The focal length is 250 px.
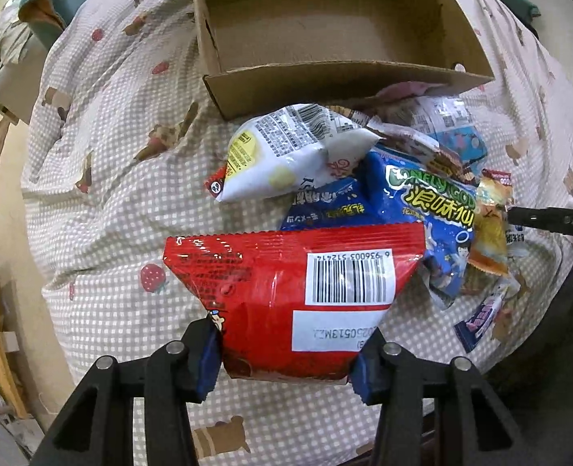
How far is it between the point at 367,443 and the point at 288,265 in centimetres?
16.9

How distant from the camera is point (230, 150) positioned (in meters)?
0.140

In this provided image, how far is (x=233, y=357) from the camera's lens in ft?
0.274

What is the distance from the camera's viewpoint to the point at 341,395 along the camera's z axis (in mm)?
151

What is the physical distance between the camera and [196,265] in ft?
0.291

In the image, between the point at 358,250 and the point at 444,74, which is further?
the point at 444,74

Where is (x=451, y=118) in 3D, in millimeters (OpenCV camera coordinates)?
(134, -93, 154)

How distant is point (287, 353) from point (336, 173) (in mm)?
113

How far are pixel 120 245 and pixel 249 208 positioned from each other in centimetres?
11.6

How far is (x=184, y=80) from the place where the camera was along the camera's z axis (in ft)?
0.731

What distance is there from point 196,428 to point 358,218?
0.604 ft

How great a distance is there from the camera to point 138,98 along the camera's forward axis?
214 millimetres

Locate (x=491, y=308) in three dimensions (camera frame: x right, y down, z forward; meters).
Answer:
(0.179, 0.064, 0.156)

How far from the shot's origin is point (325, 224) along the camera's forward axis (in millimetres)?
162

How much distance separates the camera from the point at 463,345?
0.513 ft

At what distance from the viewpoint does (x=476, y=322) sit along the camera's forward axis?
0.514 feet

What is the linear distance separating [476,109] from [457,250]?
245 millimetres

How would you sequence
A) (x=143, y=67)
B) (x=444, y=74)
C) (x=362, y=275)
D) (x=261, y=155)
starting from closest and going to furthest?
(x=362, y=275)
(x=261, y=155)
(x=444, y=74)
(x=143, y=67)

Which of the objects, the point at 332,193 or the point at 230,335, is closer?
the point at 230,335

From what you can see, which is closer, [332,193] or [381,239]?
[381,239]

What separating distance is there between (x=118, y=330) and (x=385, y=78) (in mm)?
304

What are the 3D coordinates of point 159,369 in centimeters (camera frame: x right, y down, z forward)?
(-3.9, 4.2, 6.1)

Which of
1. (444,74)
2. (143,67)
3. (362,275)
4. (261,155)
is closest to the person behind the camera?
(362,275)
